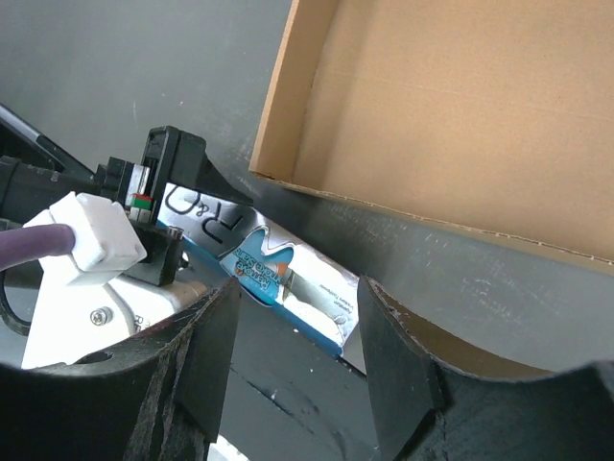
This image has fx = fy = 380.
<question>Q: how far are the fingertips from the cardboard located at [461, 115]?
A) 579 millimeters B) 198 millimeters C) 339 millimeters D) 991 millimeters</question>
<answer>B) 198 millimeters</answer>
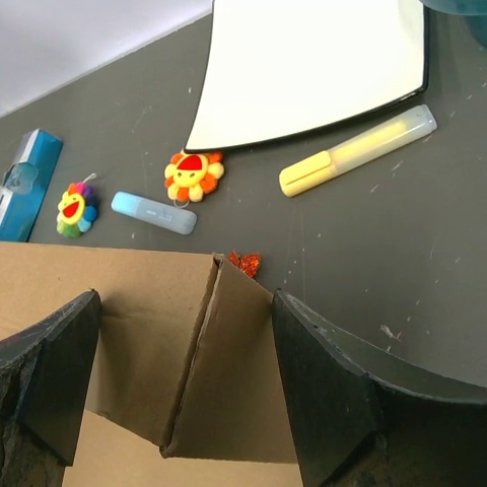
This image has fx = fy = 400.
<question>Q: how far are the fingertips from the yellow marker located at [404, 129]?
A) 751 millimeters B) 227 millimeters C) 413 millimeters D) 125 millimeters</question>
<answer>B) 227 millimeters</answer>
